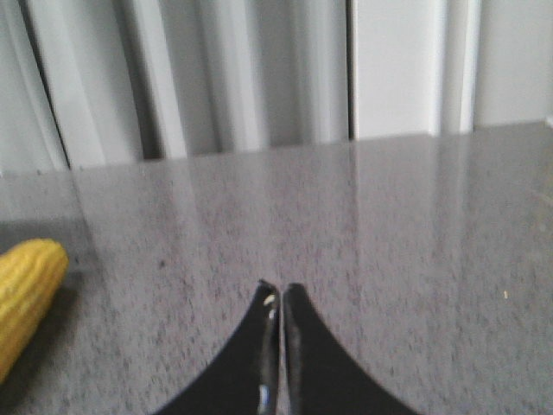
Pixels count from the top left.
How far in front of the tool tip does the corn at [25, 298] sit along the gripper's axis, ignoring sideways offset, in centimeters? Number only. 12.5
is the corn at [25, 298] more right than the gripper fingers No.
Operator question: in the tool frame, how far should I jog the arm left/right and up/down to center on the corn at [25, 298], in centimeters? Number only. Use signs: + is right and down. (-15.3, 7.7)
